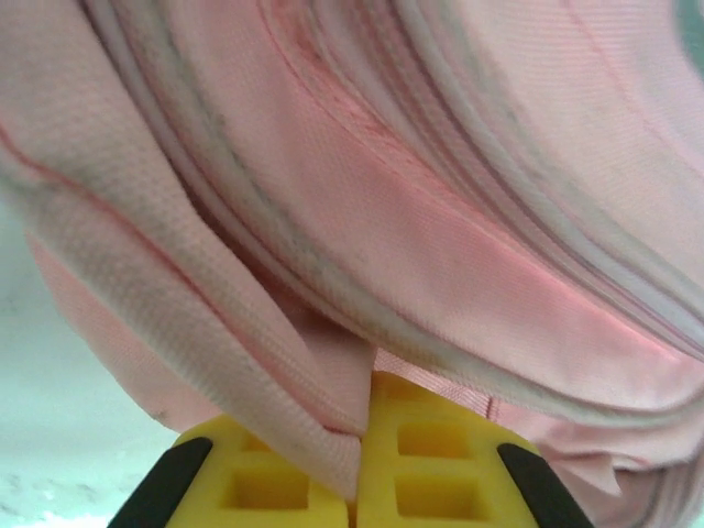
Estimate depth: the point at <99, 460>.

5.1 in

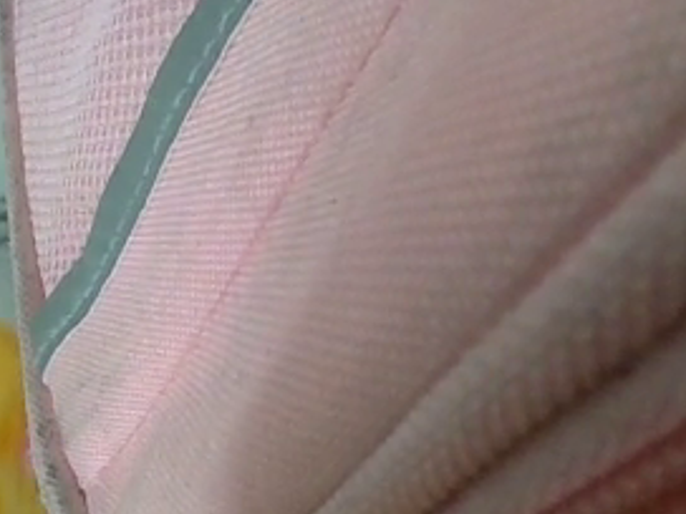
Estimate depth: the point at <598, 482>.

2.3 in

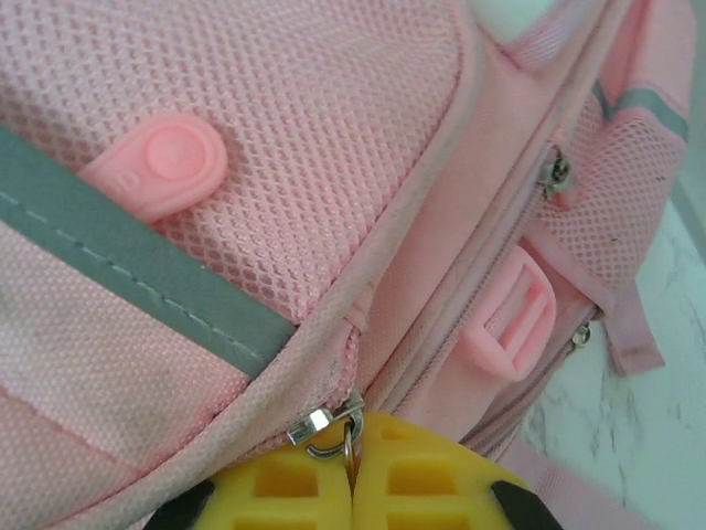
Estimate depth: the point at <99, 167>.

2.5 in

